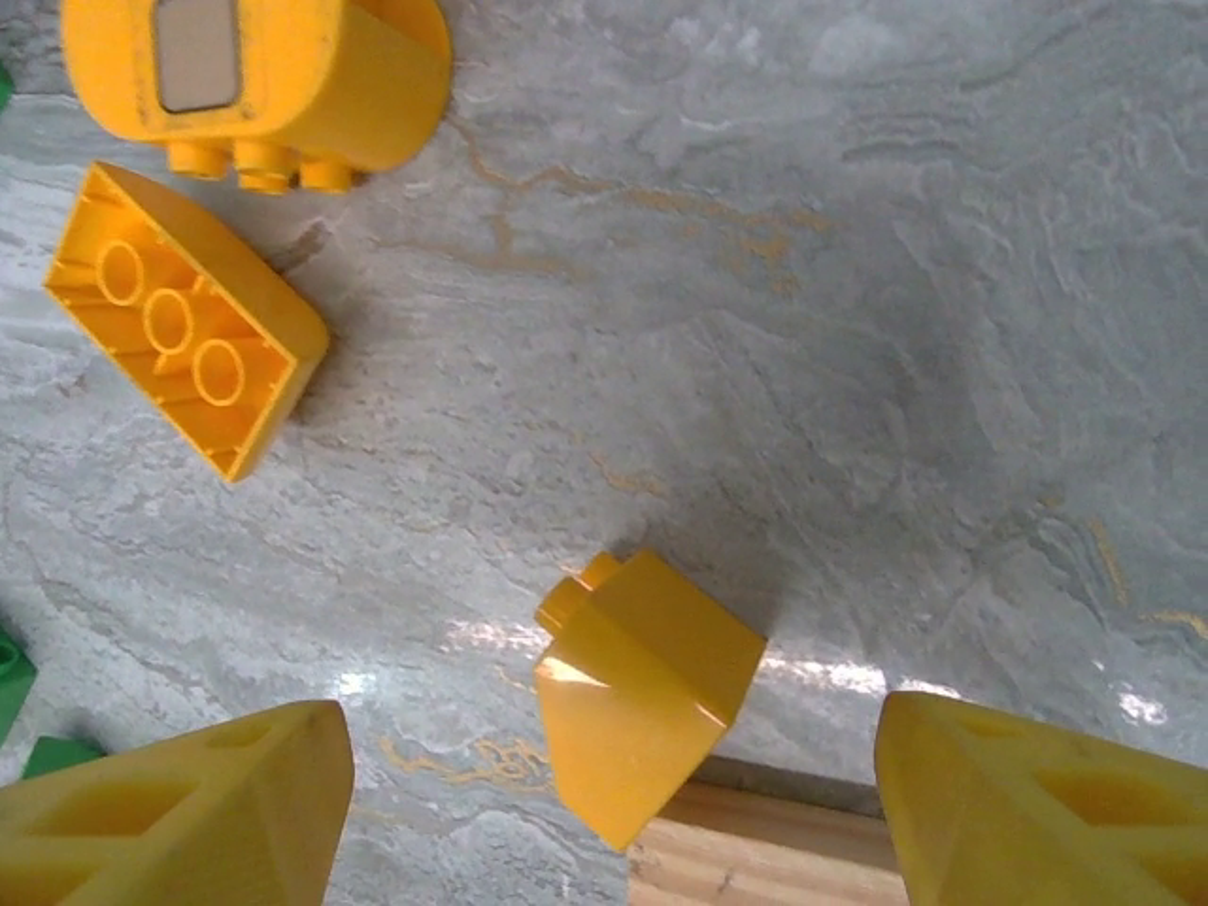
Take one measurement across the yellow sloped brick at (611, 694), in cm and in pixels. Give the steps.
Actual size ≈ 3.8 cm
Edge pixels: (553, 768), (698, 587)
Apparent size = √((698 − 553)² + (768 − 587)²) = 232 px
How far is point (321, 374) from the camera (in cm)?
16.2
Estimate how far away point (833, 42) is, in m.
0.117
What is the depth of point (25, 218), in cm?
18.9
